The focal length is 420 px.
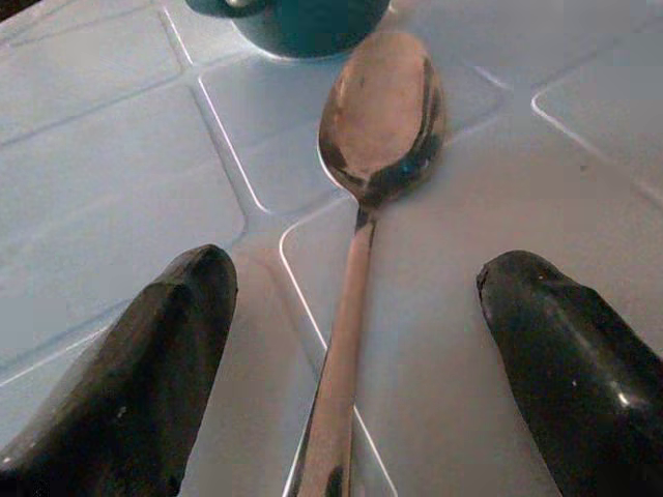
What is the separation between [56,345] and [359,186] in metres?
0.090

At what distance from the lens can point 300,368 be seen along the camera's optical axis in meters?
0.095

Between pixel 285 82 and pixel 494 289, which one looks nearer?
pixel 494 289

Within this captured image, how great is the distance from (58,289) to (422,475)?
10.6 centimetres

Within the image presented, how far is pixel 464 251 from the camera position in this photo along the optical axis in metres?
0.112

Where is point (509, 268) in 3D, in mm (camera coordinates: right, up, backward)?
(39, -5, -89)

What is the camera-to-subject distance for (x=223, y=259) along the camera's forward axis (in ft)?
0.313

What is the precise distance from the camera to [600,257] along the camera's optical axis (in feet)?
0.351

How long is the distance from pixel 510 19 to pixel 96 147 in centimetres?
18.4

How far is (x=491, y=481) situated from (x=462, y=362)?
0.024 meters

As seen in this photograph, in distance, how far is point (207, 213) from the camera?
126mm

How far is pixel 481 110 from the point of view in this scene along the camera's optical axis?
14.7cm

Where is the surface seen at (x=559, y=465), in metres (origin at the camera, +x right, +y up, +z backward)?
(0.040, -0.038, -0.070)

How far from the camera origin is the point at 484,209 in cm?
12.0

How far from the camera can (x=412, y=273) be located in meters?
0.109

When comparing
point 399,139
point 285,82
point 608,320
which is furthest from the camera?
point 285,82

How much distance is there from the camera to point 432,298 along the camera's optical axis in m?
0.104

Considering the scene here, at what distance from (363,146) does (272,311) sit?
54mm

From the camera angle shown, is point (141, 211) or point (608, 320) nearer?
point (608, 320)

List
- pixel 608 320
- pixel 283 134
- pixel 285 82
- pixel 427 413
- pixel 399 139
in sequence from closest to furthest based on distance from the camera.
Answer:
pixel 608 320 → pixel 427 413 → pixel 399 139 → pixel 283 134 → pixel 285 82

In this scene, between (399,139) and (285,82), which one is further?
(285,82)

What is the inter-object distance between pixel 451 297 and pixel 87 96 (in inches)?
6.95

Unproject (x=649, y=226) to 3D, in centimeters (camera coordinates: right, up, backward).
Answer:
(8.7, 0.5, -11.1)
